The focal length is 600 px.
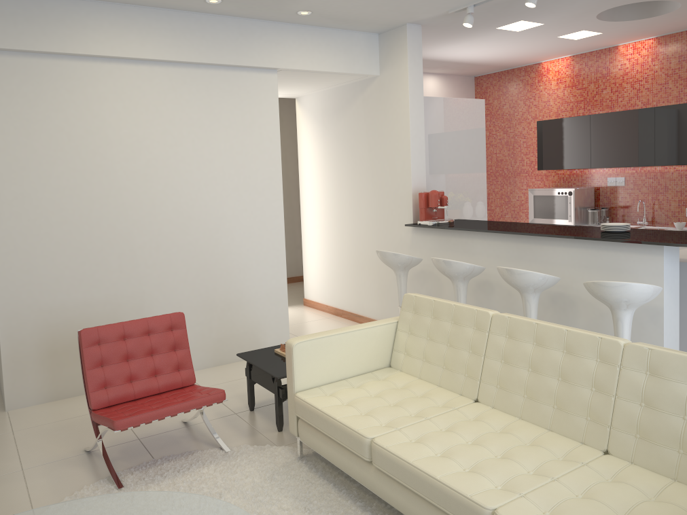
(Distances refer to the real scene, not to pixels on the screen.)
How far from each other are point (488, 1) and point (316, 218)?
11.4ft

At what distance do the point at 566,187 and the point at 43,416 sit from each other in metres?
6.70

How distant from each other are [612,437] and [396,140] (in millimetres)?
4025

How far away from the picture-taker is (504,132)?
891 centimetres

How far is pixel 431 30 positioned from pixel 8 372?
501 cm

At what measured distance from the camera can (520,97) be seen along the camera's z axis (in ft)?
28.2

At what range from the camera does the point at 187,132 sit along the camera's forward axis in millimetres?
5283

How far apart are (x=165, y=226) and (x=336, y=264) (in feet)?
8.56

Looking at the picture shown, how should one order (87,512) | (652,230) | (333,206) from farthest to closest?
(333,206) → (652,230) → (87,512)

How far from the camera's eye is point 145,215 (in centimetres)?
516

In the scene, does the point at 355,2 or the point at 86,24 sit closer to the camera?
the point at 86,24

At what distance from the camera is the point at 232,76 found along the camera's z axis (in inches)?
215

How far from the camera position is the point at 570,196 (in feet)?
24.7

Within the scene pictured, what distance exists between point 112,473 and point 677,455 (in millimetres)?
2933

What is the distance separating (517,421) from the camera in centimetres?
308

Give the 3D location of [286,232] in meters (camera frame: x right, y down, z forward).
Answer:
(-0.93, -0.42, 9.79)

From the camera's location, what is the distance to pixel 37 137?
15.2 feet

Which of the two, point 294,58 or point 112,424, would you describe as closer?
point 112,424

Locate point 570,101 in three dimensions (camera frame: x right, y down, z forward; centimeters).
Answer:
(302, -207, 790)

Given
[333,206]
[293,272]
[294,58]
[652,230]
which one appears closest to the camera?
[652,230]

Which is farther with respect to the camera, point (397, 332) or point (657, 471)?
point (397, 332)

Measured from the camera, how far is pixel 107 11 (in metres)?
4.74

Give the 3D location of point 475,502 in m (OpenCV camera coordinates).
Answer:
(0.51, 0.95, 2.39)
